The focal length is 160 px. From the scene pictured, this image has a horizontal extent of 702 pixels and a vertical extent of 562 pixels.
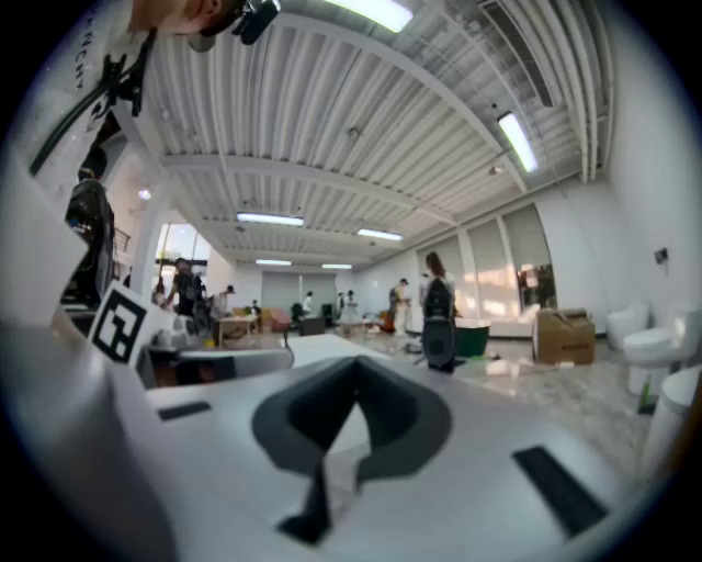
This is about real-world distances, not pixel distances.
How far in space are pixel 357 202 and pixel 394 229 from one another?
1635 mm

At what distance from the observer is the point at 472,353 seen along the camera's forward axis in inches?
84.84

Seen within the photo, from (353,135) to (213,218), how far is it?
3654 mm

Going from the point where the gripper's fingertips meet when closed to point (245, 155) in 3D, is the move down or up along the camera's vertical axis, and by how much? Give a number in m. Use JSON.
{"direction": "up", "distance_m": 1.696}

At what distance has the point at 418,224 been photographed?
4.044 m

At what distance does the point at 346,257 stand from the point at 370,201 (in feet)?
10.516

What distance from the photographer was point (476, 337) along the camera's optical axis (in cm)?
213.8

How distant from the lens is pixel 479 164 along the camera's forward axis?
6.155 feet

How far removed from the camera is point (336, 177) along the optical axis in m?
2.218

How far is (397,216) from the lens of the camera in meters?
3.651

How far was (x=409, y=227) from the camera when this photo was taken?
13.881 feet

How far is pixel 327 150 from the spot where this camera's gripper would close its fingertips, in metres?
2.472

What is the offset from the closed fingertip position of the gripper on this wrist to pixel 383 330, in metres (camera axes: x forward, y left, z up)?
(5.157, -0.914, -1.737)

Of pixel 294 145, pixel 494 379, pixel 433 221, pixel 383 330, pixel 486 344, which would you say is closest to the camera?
pixel 494 379

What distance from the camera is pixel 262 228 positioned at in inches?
137.70

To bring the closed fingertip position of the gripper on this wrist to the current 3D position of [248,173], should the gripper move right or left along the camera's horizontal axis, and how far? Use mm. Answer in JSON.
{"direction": "left", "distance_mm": 1668}

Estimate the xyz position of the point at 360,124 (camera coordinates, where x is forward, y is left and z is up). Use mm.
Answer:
(1480, -49, 1738)

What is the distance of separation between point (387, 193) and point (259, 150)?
2.067m

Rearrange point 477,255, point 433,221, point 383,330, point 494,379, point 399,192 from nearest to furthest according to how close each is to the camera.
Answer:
1. point 494,379
2. point 399,192
3. point 477,255
4. point 433,221
5. point 383,330

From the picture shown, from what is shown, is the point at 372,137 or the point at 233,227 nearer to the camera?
the point at 372,137

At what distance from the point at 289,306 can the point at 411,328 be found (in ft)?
15.384

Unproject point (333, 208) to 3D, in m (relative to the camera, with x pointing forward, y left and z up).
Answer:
(3.219, 0.452, 1.417)

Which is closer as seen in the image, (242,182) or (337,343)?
(337,343)

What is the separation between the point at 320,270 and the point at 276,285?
76.45 inches

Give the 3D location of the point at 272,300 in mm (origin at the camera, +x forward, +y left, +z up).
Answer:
(6130, 3332, -930)

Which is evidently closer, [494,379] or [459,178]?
[494,379]

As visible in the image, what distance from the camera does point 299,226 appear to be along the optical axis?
3.880 metres
